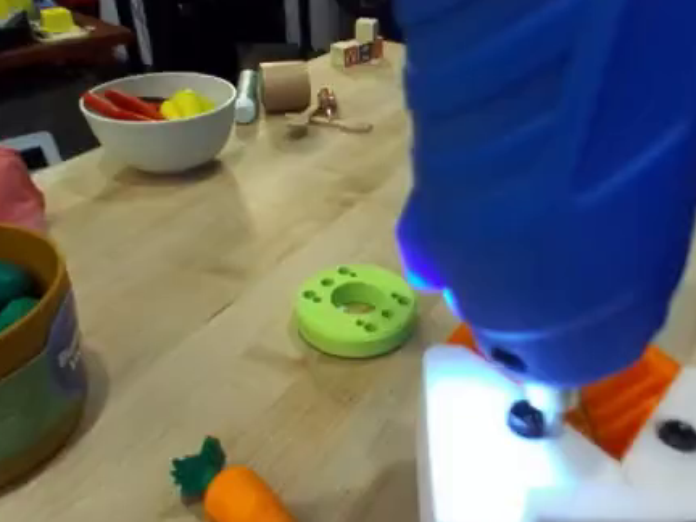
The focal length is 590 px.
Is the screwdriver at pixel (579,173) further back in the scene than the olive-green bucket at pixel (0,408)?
no

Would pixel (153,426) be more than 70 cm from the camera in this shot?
no

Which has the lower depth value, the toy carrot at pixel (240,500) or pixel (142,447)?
the toy carrot at pixel (240,500)

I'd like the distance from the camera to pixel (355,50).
93.6 cm

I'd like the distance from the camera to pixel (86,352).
41.4 cm

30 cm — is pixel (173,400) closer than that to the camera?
no

